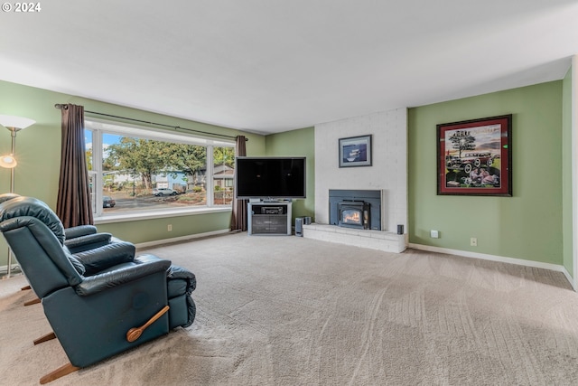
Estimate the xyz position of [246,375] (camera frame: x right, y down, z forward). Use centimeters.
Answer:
(-25, 105, 151)

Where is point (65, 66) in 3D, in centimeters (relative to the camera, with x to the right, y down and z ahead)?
(-241, -136, 282)

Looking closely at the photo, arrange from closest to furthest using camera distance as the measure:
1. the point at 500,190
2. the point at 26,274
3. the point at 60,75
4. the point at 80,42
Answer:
the point at 26,274
the point at 80,42
the point at 60,75
the point at 500,190

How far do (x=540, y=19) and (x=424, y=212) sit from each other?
111 inches

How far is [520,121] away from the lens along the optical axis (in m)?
3.47

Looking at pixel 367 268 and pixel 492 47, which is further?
pixel 367 268

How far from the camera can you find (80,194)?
3656 mm

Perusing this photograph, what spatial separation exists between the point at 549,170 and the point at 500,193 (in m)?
0.56

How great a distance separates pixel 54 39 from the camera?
231 centimetres

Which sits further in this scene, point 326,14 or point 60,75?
point 60,75

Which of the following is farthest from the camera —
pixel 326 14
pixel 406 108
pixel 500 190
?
pixel 406 108

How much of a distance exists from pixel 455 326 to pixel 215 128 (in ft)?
16.9

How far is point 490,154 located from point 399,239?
174 cm

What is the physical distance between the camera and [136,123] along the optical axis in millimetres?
4402

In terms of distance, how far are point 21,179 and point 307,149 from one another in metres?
4.68

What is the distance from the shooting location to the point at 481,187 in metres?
3.74

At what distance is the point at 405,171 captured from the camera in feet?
14.4

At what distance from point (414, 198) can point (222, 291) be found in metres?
3.40

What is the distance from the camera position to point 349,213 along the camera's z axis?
16.3ft

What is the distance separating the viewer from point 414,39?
7.58ft

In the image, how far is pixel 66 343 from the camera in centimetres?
150

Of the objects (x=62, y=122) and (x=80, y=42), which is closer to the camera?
(x=80, y=42)

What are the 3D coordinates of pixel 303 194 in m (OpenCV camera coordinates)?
(0.31, 0.04, 5.48)
